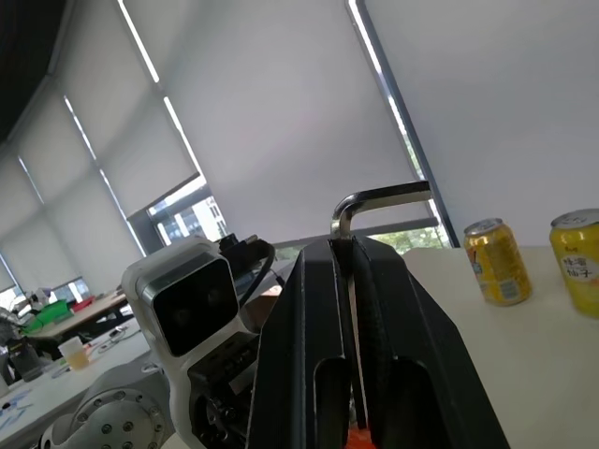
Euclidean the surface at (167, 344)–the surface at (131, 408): 8.1 cm
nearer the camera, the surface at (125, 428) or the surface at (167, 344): The surface at (167, 344)
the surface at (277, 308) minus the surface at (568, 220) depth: -33.1 cm
